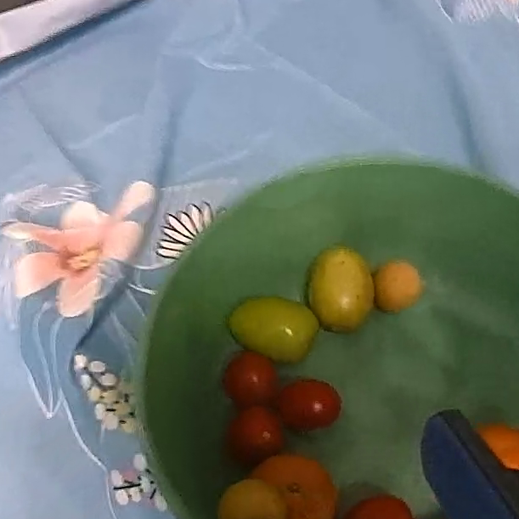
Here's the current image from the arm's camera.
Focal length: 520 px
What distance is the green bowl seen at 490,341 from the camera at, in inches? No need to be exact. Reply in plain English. From the lens, the green bowl seen at 490,341 is about 10 inches away.
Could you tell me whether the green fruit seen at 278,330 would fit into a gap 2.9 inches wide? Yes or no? Yes.
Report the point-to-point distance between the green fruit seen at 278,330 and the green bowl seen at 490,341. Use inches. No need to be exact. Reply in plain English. The direct distance between the green fruit seen at 278,330 and the green bowl seen at 490,341 works out to 4 inches.
